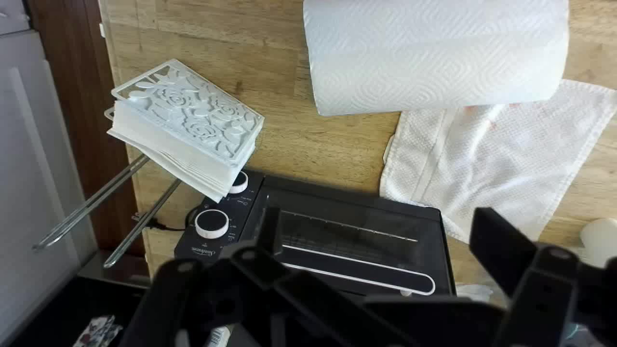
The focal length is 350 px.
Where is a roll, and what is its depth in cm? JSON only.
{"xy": [406, 54], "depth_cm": 40.8}
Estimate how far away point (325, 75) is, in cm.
43.5
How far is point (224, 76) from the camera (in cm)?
53.1
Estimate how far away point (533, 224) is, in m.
0.56
